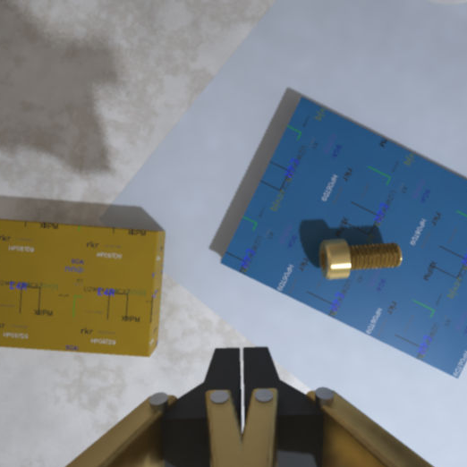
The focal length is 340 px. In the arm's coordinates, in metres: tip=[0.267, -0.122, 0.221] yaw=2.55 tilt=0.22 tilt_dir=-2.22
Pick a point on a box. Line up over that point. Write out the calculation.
Box: at (76, 288)
Spot straight below the gripper: (239, 301)
Offset right in the image ~ -0.101 m
Offset up in the image ~ 0.015 m
Image right, in the arm's axes = (cos(yaw), sin(yaw)) = (cos(2.55), sin(2.55)) = (-0.830, 0.558)
Image up, in the arm's axes = (-sin(yaw), cos(yaw)) = (-0.558, -0.830)
Move = offset right * image right + offset up * image up = -0.101 * (-0.830, 0.558) + 0.015 * (-0.558, -0.830) = (0.075, -0.069) m
Target = tip + move = (0.267, -0.122) + (0.075, -0.069) = (0.342, -0.191) m
Distance to move = sqrt(0.075**2 + (-0.069)**2) = 0.102 m
Lined up before moving (within 0.02 m)? 0.102 >= 0.02, so no
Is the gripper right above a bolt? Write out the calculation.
Bolt: at (356, 258)
Spot straight below the gripper: (239, 301)
Offset right in the image ~ 0.072 m
Offset up in the image ~ 0.030 m
Image right, in the arm's axes = (cos(yaw), sin(yaw)) = (cos(2.55), sin(2.55)) = (-0.830, 0.558)
Image up, in the arm's axes = (-sin(yaw), cos(yaw)) = (-0.558, -0.830)
Move = offset right * image right + offset up * image up = 0.072 * (-0.830, 0.558) + 0.030 * (-0.558, -0.830) = (-0.076, 0.015) m
Target = tip + move = (0.267, -0.122) + (-0.076, 0.015) = (0.191, -0.107) m
Distance to move = sqrt((-0.076)**2 + 0.015**2) = 0.077 m
Lined up (within 0.02 m)? 0.077 >= 0.02, so no
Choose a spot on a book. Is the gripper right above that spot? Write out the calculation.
Book: at (380, 205)
Spot straight below the gripper: (239, 301)
Offset right in the image ~ 0.095 m
Offset up in the image ~ 0.063 m
Image right, in the arm's axes = (cos(yaw), sin(yaw)) = (cos(2.55), sin(2.55)) = (-0.830, 0.558)
Image up, in the arm's axes = (-sin(yaw), cos(yaw)) = (-0.558, -0.830)
Move = offset right * image right + offset up * image up = 0.095 * (-0.830, 0.558) + 0.063 * (-0.558, -0.830) = (-0.114, 0.001) m
Target = tip + move = (0.267, -0.122) + (-0.114, 0.001) = (0.153, -0.121) m
Distance to move = sqrt((-0.114)**2 + 0.001**2) = 0.114 m
Lined up (within 0.02 m)? 0.114 >= 0.02, so no
